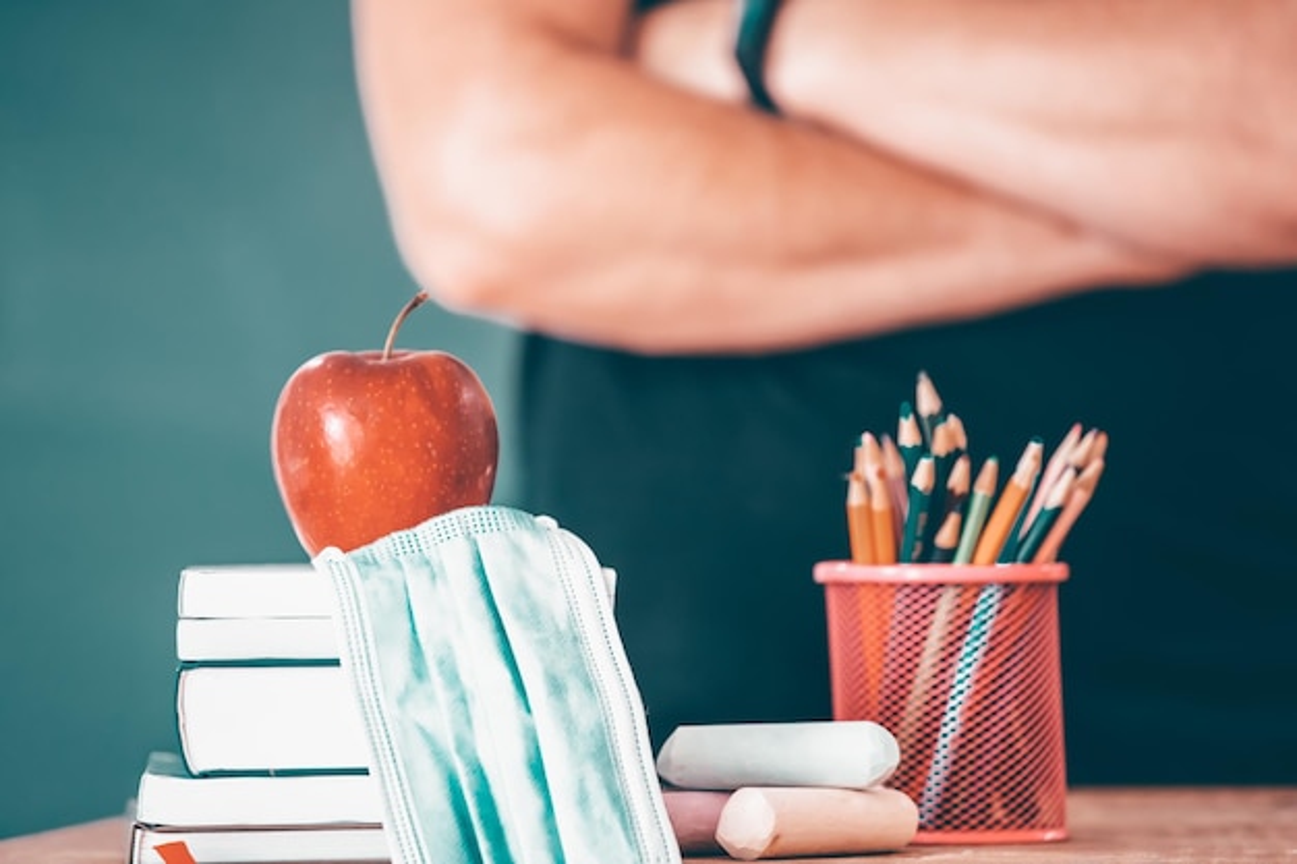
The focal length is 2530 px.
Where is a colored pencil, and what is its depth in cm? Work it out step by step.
Location: (877, 500)
Opposite edges: (867, 432), (887, 562)
Size in pixels = sqrt((887 - 867)^2 + (562 - 432)^2) = 132 px
Actual size ≈ 4.7 cm
Distance = focal length * actual size / size in pixels = 2530 * 4.7 / 132 = 90.1 cm
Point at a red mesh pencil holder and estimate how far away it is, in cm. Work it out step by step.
Location: (958, 688)
Opposite edges: (891, 564), (1036, 840)
Size in pixels = sqrt((1036 - 891)^2 + (840 - 564)^2) = 312 px
Actual size ≈ 10.9 cm
Distance = focal length * actual size / size in pixels = 2530 * 10.9 / 312 = 88.4 cm
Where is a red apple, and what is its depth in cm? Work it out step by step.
Location: (380, 442)
Opposite edges: (280, 485), (487, 396)
Size in pixels = sqrt((487 - 280)^2 + (485 - 396)^2) = 225 px
Actual size ≈ 7.9 cm
Distance = focal length * actual size / size in pixels = 2530 * 7.9 / 225 = 88.8 cm
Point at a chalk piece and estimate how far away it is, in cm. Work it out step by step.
Location: (780, 755)
Opposite edges: (657, 757), (900, 753)
Size in pixels = sqrt((900 - 657)^2 + (757 - 753)^2) = 243 px
Actual size ≈ 8.1 cm
Distance = focal length * actual size / size in pixels = 2530 * 8.1 / 243 = 84.3 cm
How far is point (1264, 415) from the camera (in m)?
1.001
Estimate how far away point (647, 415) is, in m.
1.005
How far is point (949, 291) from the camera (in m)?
0.969
